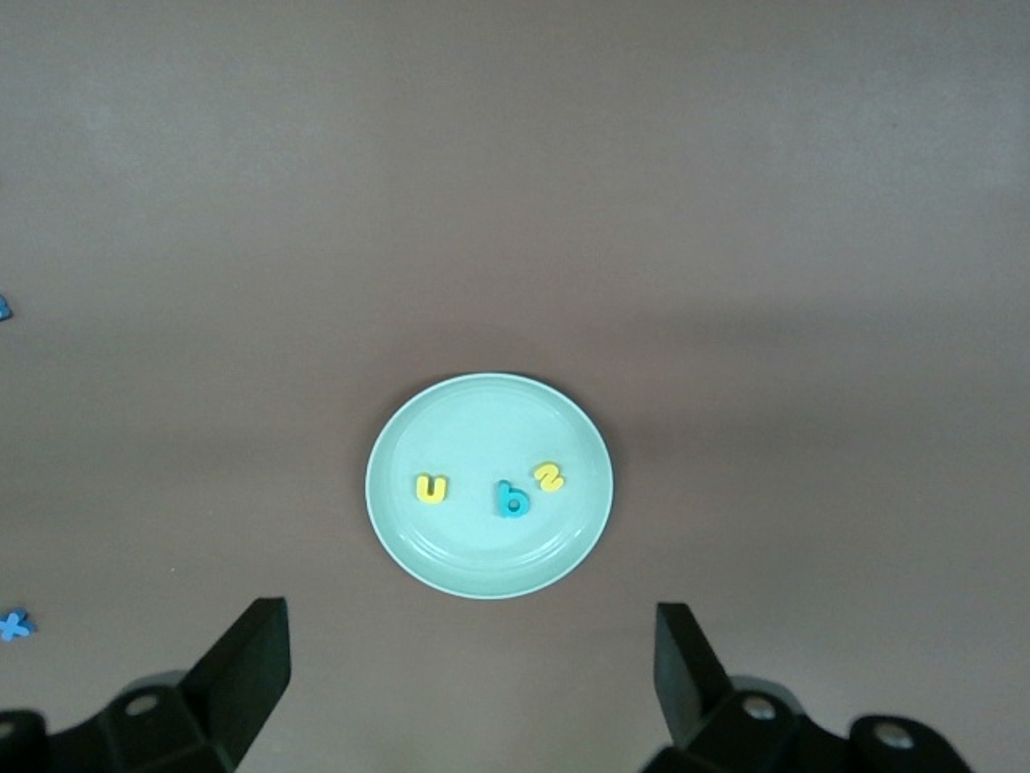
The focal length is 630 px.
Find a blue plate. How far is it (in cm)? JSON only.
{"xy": [488, 479], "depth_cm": 51.8}
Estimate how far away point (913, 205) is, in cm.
47.3
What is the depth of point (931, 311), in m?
0.497
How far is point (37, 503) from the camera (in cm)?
51.2
